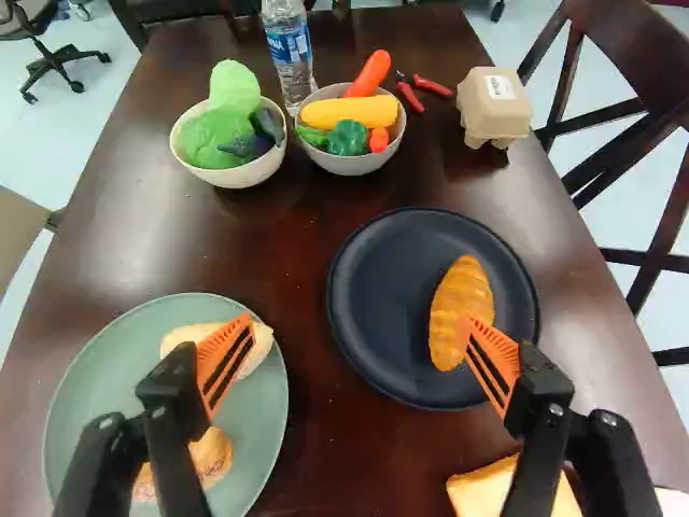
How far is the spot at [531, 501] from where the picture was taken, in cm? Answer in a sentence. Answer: The camera depth at the spot at [531, 501] is 7.6 cm.
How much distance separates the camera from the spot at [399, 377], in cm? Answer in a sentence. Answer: Measured from the camera, the spot at [399, 377] is 28.3 cm away.
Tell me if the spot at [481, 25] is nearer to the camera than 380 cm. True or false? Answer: true
